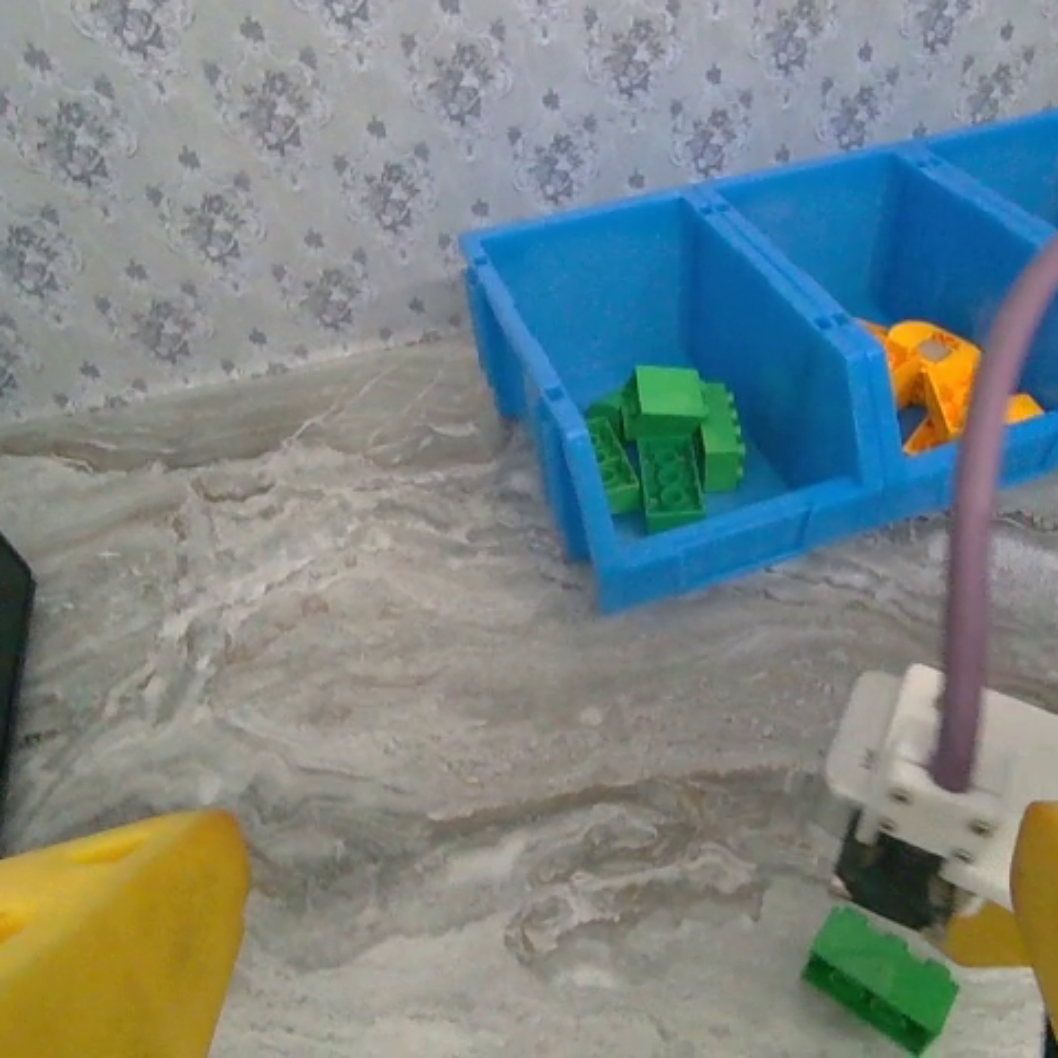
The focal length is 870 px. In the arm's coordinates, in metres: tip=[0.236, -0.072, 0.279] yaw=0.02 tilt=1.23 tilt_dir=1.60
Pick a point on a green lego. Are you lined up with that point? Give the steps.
Green lego: at (902, 992)
Going straight down, the gripper lands: below the picture
Gap right in the picture ≈ 0.086 m
Gap up in the picture ≈ 0.056 m
Picture right, in the arm's axes = (cos(yaw), sin(yaw)) = (cos(0.02), sin(0.02)) = (1.000, 0.020)
Picture up, in the arm's axes = (-sin(yaw), cos(yaw)) = (-0.020, 1.000)
Move = gap right × picture right + gap up × picture up = 0.086 × (1.000, 0.020) + 0.056 × (-0.020, 1.000) = (0.085, 0.058) m
Target = tip + move = (0.236, -0.072) + (0.085, 0.058) = (0.321, -0.014) m
Distance to move = √(0.085² + 0.058²) = 0.103 m
Lined up (within 0.02 m)? 0.103 ≥ 0.02, so no
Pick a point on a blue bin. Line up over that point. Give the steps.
Blue bin: at (741, 281)
Going straight down, the gripper lands: below the picture
Gap right in the picture ≈ 0.060 m
Gap up in the picture ≈ 0.406 m
Picture right, in the arm's axes = (cos(yaw), sin(yaw)) = (cos(0.02), sin(0.02)) = (1.000, 0.020)
Picture up, in the arm's axes = (-sin(yaw), cos(yaw)) = (-0.020, 1.000)
Move = gap right × picture right + gap up × picture up = 0.060 × (1.000, 0.020) + 0.406 × (-0.020, 1.000) = (0.052, 0.407) m
Target = tip + move = (0.236, -0.072) + (0.052, 0.407) = (0.288, 0.335) m
Distance to move = √(0.052² + 0.407²) = 0.410 m
Lined up to begin with (within 0.02 m)? 0.410 ≥ 0.02, so no
